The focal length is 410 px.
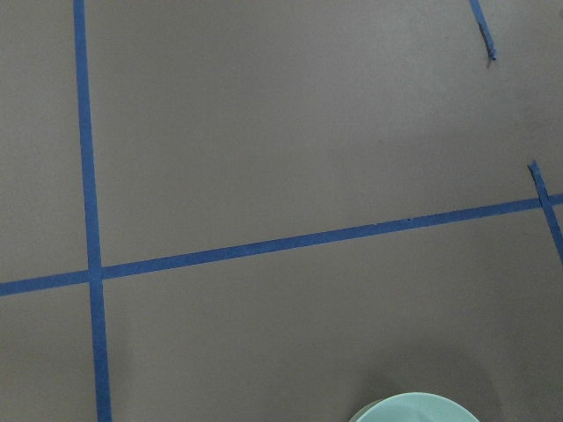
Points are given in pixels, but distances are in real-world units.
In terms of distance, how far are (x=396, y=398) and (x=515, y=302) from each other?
0.459 feet

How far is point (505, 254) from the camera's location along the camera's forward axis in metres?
0.359

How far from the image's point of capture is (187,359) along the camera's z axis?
0.311m

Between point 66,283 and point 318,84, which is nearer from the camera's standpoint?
point 66,283

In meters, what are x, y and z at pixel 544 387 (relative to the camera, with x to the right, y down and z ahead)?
(0.214, 0.142, 0.332)

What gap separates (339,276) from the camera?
1.114ft

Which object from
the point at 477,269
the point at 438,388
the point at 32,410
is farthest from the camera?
the point at 477,269

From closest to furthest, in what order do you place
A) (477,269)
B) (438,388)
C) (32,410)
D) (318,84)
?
(32,410) < (438,388) < (477,269) < (318,84)

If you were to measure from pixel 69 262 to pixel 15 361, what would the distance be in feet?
0.261

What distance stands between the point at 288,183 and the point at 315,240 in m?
0.055

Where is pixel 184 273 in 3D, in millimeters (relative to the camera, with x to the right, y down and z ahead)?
(-78, 48, 328)

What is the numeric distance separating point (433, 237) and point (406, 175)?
6.0 cm

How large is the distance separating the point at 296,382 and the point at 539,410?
7.81 inches

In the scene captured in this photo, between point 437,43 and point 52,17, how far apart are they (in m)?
0.371

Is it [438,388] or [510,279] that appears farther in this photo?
[510,279]

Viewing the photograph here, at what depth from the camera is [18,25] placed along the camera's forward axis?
1.217ft

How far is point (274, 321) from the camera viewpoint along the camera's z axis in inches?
12.79

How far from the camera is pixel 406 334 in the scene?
332mm

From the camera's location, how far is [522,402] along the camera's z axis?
327mm

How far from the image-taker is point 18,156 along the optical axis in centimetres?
33.9

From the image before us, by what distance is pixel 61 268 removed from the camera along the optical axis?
1.048 ft

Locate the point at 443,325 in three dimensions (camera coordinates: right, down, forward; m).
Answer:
(0.133, 0.093, 0.337)

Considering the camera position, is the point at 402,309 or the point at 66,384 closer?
the point at 66,384
